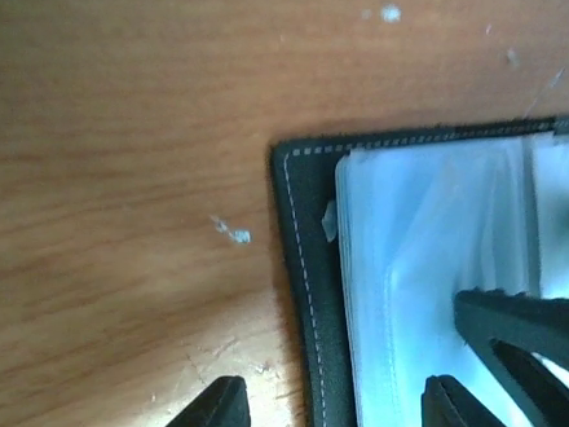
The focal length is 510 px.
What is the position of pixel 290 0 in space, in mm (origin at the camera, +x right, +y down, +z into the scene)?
(2, -52, 123)

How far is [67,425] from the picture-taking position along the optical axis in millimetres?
106

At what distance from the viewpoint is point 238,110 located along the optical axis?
0.391 ft

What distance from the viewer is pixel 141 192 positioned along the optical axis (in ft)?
0.363

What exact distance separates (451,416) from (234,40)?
0.297 ft

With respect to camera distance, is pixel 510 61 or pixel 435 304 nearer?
pixel 435 304

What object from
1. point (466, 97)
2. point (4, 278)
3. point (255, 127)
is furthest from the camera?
point (466, 97)

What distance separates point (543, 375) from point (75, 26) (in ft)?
0.439

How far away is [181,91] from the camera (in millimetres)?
113

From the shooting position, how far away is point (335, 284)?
128 mm

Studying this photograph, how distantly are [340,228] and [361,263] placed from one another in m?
0.010

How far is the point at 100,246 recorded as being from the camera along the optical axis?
108 mm

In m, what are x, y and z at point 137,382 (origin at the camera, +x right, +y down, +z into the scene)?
(-0.032, 0.037, 0.112)

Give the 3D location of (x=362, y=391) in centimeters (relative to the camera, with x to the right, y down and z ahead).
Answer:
(2.0, 4.6, 12.8)

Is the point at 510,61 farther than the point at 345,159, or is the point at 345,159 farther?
the point at 510,61

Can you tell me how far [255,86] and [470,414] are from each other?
0.084 metres

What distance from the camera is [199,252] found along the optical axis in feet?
0.382

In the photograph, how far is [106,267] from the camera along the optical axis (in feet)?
0.355

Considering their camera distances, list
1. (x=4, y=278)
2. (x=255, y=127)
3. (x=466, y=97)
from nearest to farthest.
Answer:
(x=4, y=278)
(x=255, y=127)
(x=466, y=97)

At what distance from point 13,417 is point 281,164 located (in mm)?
76

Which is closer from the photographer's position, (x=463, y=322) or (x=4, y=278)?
(x=4, y=278)

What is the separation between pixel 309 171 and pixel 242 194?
0.057 ft

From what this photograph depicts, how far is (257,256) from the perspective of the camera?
12.3 centimetres
